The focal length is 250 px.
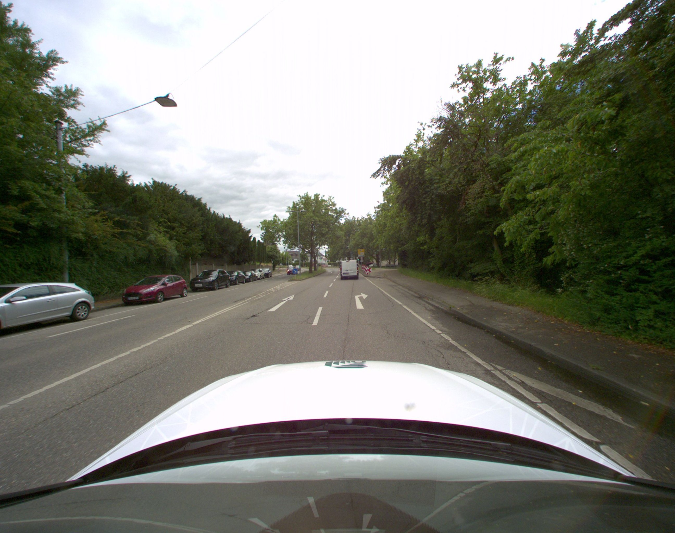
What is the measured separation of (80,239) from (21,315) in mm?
6717

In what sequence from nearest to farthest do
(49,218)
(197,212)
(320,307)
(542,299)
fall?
(542,299) → (320,307) → (49,218) → (197,212)

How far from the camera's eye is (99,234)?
1268 centimetres

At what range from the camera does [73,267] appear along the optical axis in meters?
12.1

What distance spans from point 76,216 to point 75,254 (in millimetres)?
2592

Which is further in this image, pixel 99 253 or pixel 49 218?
pixel 99 253

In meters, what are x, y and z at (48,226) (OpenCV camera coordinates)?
(-12.61, -1.64, 10.86)

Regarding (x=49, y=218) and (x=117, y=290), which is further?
(x=117, y=290)

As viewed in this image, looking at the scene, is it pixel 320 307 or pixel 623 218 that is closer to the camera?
pixel 623 218

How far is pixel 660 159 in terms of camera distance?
4099 millimetres

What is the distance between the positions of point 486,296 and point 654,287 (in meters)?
4.74

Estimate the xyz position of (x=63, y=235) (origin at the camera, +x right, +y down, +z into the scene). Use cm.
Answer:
(-1195, -124, 1081)

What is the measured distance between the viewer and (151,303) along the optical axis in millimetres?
13034

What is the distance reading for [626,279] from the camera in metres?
5.20

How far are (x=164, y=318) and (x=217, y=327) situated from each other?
306cm

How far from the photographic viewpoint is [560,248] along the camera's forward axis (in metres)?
6.61

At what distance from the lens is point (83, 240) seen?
1227cm

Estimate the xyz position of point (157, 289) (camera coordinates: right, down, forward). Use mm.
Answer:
(-9796, 1263, 13419)

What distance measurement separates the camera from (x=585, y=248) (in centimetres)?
599

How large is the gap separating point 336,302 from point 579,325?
24.2 feet

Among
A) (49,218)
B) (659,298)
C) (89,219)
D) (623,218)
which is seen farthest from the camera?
(89,219)

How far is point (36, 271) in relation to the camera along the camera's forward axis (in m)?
10.5

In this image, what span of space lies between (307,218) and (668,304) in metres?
34.3
